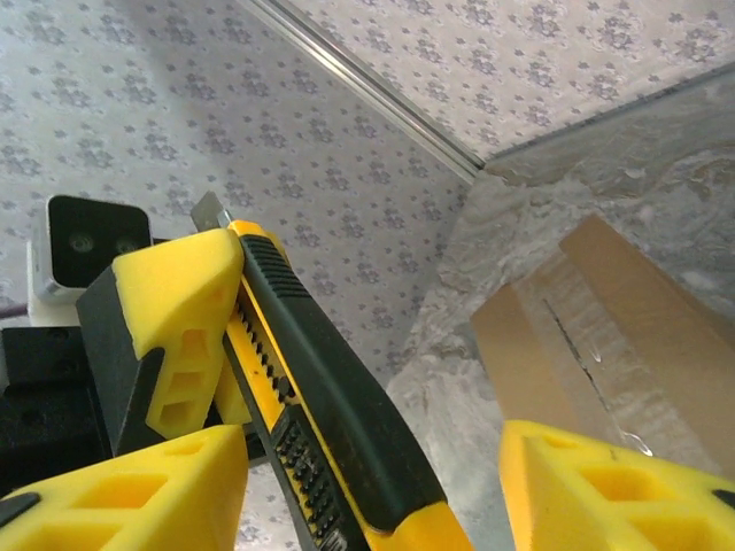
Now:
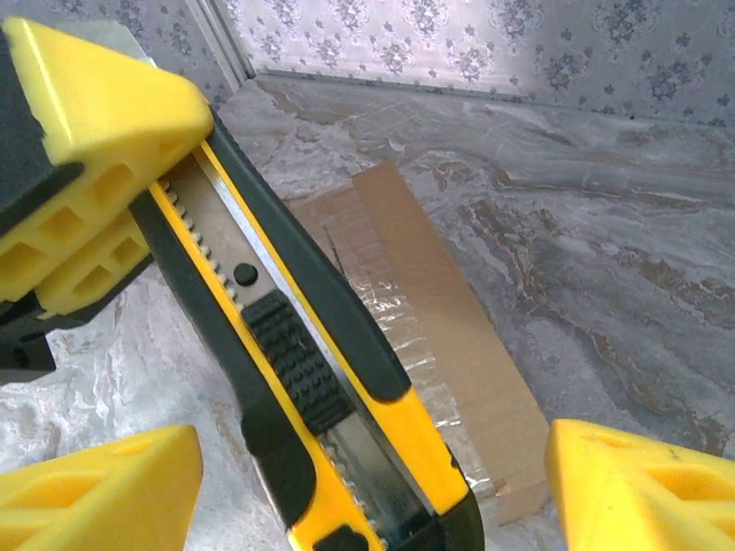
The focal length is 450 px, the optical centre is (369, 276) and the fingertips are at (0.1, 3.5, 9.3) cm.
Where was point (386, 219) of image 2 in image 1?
[601, 275]
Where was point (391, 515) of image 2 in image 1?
out of view
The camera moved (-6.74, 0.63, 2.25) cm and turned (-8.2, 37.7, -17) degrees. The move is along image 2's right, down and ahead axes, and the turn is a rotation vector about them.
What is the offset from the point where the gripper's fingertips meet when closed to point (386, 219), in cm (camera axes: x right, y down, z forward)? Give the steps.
Same point in image 1: (601, 275)
Lens distortion: small
Without the rotation = (601, 275) rotated by (8.2, -37.7, 17) degrees = (291, 231)
Disparity in x = 291 − 386 = -95 px
Pixels from centre = 291 − 369 = -78 px
Depth = (focal length × move right − pixels from centre × move ahead) ÷ disparity = (450 × (-6.74) − (-78) × 2.25) ÷ (-95) = (-3033 − (-175.5)) ÷ (-95) = -2857.5 ÷ (-95) = 30.1 cm
Right of the camera = (x − centre x) × depth ÷ focal length = (386 − 369) × 30.1 ÷ 450 = 1.1 cm
Down from the camera = (y − centre y) × depth ÷ focal length = (219 − 276) × 30.1 ÷ 450 = -3.8 cm
Offset = (right, down, depth) − fingertips = (1.1, -3.8, 30.1) − (0.1, 3.5, 9.3) = (1.0, -7.3, 20.8) cm
Would closing now pinch that exact spot? no
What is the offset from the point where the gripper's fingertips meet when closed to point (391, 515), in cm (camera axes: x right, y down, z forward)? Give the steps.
Same point in image 1: out of view, so can't triangulate
Depth ≈ 8.5 cm
Right of the camera = (x − centre x) × depth ÷ focal length = (391 − 369) × 8.5 ÷ 450 = 0.4 cm
Down from the camera = (y − centre y) × depth ÷ focal length = (515 − 276) × 8.5 ÷ 450 = 4.5 cm
Offset = (right, down, depth) − fingertips = (0.4, 4.5, 8.5) − (0.1, 3.5, 9.3) = (0.3, 1.0, -0.8) cm
Would closing now pinch that exact spot? yes
